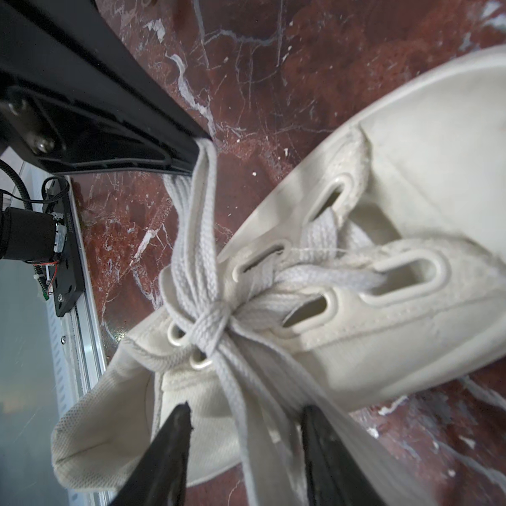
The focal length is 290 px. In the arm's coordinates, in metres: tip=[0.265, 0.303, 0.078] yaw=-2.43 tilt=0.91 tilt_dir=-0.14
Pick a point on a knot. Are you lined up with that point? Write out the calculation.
Knot: pixel (206, 332)
Where the gripper would land, going straight down: (326, 378)
Gap right in the image ≈ -0.001 m
Gap up in the image ≈ 0.027 m
Image right, in the arm's axes = (cos(yaw), sin(yaw)) = (cos(-2.43), sin(-2.43)) = (-0.757, -0.653)
Image up, in the arm's axes = (-sin(yaw), cos(yaw)) = (0.653, -0.757)
Move = gap right · image right + gap up · image up = -0.001 · (-0.757, -0.653) + 0.027 · (0.653, -0.757) = (0.018, -0.020) m
New position = tip + move = (0.265, 0.303) + (0.018, -0.020) = (0.283, 0.283) m
Length of the move = √(0.018² + (-0.020)²) = 0.027 m
Lined up (within 0.02 m)? 0.027 ≥ 0.02, so no
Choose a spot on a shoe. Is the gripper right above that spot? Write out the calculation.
Shoe: pixel (481, 190)
Where the gripper would land, going straight down: (326, 378)
Gap right in the image ≈ 0.069 m
Gap up in the image ≈ 0.060 m
Image right, in the arm's axes = (cos(yaw), sin(yaw)) = (cos(-2.43), sin(-2.43)) = (-0.757, -0.653)
Image up, in the arm's axes = (-sin(yaw), cos(yaw)) = (0.653, -0.757)
Move = gap right · image right + gap up · image up = 0.069 · (-0.757, -0.653) + 0.060 · (0.653, -0.757) = (-0.013, -0.090) m
New position = tip + move = (0.265, 0.303) + (-0.013, -0.090) = (0.252, 0.213) m
Length of the move = √((-0.013)² + (-0.090)²) = 0.091 m
Lined up (within 0.02 m)? 0.091 ≥ 0.02, so no
